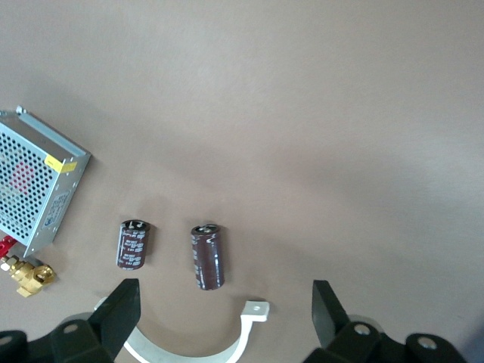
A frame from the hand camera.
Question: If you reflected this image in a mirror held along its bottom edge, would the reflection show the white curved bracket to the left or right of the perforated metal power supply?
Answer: Right

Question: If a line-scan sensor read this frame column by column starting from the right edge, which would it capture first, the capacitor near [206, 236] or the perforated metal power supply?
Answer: The capacitor

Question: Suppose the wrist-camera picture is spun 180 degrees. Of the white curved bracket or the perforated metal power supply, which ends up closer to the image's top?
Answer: The white curved bracket

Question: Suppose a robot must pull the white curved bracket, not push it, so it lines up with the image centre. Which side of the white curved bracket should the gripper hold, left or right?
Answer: Right

